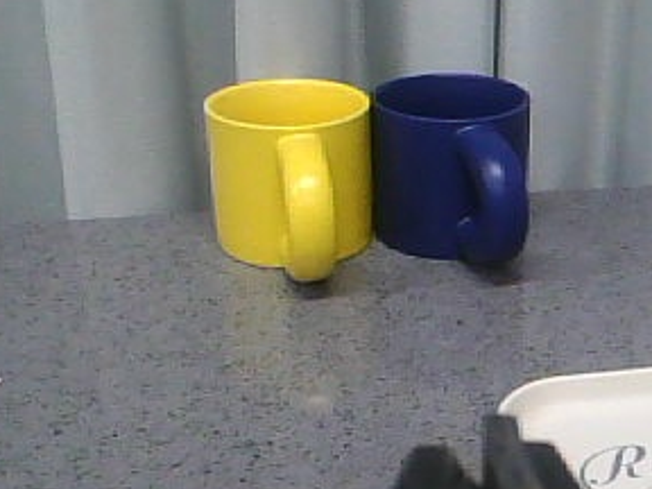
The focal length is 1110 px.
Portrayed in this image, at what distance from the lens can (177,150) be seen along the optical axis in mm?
685

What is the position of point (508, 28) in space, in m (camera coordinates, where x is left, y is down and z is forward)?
(-0.107, -0.128, 0.649)

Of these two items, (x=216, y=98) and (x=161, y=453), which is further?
(x=216, y=98)

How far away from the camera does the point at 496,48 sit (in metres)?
0.662

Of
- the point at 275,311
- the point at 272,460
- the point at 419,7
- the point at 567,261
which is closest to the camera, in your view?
the point at 272,460

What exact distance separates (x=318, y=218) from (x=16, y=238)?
0.667ft

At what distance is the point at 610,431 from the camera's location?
17.51 inches

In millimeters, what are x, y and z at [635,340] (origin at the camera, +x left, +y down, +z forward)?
(-147, 46, 516)

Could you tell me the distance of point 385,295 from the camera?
0.571 meters

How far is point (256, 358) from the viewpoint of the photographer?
1.711 ft

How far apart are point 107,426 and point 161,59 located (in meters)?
0.260

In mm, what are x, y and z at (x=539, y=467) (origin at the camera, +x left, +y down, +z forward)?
(-21, 22, 108)

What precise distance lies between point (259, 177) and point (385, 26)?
0.483 ft

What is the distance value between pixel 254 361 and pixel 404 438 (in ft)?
0.311

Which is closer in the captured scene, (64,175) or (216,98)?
(216,98)

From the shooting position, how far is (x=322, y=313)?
55.7 centimetres

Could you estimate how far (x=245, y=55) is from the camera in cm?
65.8

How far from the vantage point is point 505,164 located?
55.1 cm

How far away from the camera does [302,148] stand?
0.565m

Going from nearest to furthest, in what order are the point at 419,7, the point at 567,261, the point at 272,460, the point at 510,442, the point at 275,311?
the point at 510,442 < the point at 272,460 < the point at 275,311 < the point at 567,261 < the point at 419,7

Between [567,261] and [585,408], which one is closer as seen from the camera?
[585,408]

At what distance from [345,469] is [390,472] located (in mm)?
18

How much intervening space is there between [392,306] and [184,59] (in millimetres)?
217
